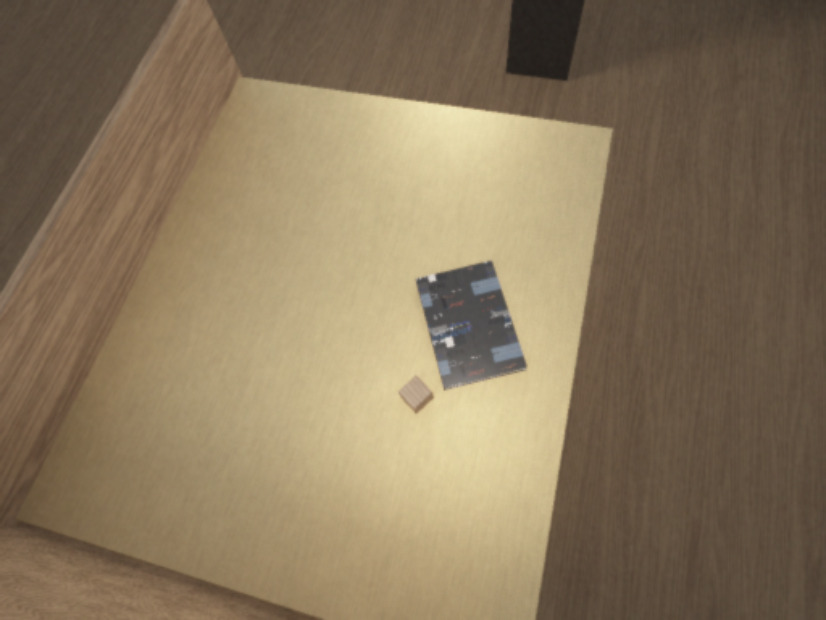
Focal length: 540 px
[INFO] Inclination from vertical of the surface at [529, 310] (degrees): 90
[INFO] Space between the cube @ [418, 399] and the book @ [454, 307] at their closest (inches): 0.8
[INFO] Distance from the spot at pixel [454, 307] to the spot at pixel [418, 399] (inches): 7.1
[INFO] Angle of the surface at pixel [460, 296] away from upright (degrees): 90
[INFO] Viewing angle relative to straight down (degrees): 24
